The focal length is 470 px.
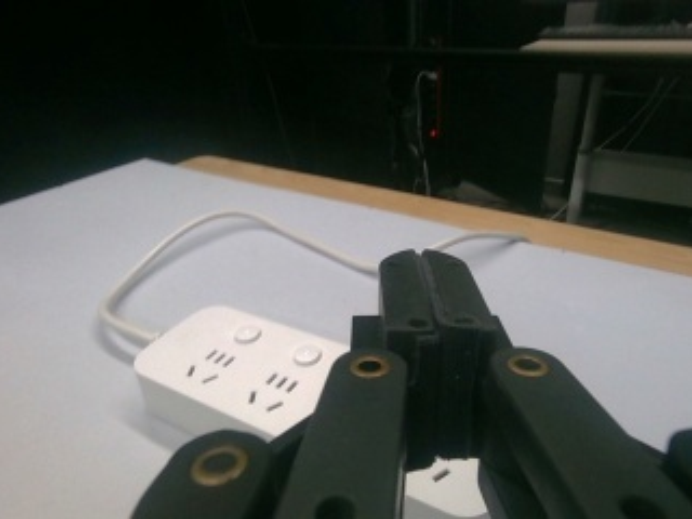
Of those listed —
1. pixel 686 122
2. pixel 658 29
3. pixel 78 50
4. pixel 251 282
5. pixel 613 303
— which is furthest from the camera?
pixel 686 122

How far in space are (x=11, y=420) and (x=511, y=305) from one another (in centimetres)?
31.9

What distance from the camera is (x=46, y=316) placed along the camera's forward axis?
35.8 centimetres

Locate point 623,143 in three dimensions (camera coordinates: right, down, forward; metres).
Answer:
(0.997, -0.415, 1.632)

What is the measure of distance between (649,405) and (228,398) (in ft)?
0.737

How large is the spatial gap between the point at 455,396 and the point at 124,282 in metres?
0.349

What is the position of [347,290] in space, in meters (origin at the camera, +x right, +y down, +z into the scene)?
(0.001, 0.024, 0.364)

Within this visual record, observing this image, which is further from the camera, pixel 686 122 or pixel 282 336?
pixel 686 122

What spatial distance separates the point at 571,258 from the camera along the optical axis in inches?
15.13

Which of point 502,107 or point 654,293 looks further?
point 502,107

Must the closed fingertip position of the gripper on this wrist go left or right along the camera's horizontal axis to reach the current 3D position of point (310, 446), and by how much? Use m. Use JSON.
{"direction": "left", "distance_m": 0.018}

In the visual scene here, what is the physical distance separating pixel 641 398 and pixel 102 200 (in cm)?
57.3

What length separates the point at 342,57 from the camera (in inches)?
46.94

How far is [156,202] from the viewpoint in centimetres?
55.2

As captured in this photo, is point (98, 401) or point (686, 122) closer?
point (98, 401)

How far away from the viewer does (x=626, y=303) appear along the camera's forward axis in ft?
1.073

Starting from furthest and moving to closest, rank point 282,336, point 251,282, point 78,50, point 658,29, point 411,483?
point 658,29, point 78,50, point 251,282, point 282,336, point 411,483

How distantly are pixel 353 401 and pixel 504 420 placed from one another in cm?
2.2

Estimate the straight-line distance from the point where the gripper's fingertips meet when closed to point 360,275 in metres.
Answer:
0.271

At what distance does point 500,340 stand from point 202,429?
0.204m

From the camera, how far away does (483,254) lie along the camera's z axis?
39.9 cm

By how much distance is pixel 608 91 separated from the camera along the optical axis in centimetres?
158.3

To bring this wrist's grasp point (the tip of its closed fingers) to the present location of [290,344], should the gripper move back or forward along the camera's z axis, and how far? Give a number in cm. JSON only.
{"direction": "forward", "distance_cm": 15.3}

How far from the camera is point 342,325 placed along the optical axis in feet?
1.073

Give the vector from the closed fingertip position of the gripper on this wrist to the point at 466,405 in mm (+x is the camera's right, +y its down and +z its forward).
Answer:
(6, 16, -34)

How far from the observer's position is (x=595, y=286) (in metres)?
0.348

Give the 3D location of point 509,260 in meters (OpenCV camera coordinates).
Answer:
(0.137, 0.001, 0.388)
